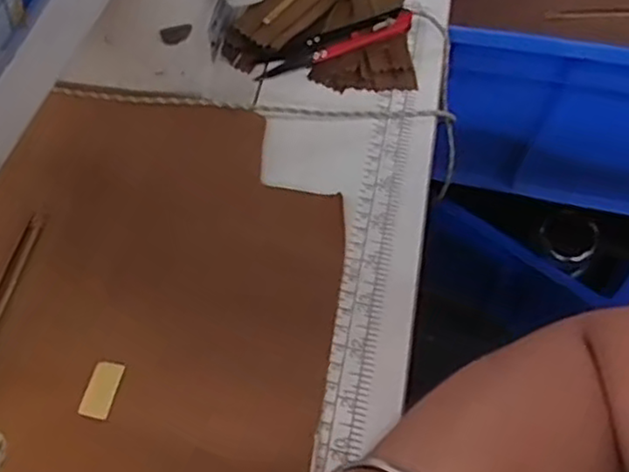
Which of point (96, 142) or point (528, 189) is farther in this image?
point (528, 189)

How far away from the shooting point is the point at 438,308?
1126mm

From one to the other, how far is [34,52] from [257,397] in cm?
19.0

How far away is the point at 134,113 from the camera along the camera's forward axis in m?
0.39

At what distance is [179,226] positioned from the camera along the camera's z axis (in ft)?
1.22

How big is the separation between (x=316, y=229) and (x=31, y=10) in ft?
0.67

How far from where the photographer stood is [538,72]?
1.886 feet

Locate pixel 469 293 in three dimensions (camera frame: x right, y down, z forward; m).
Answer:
(0.203, 0.075, 0.954)

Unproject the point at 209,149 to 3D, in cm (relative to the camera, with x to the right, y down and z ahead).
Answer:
(-6.1, -4.9, 39.0)

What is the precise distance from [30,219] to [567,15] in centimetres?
56.9

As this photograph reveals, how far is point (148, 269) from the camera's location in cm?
36.0

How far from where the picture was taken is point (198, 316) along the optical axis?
352 millimetres

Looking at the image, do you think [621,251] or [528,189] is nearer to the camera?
[528,189]

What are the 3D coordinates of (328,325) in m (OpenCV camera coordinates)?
(0.006, 0.045, 0.355)

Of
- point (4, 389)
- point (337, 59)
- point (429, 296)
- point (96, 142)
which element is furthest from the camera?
point (429, 296)

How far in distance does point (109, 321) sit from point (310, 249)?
112mm

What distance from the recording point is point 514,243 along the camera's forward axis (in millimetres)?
844

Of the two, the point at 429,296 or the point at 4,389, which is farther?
the point at 429,296

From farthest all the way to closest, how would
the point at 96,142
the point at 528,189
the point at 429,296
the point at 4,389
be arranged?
1. the point at 429,296
2. the point at 528,189
3. the point at 96,142
4. the point at 4,389

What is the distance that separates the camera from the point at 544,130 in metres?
0.64

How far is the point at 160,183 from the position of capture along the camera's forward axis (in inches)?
14.90

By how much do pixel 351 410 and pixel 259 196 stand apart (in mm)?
129

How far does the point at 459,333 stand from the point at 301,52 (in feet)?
2.53
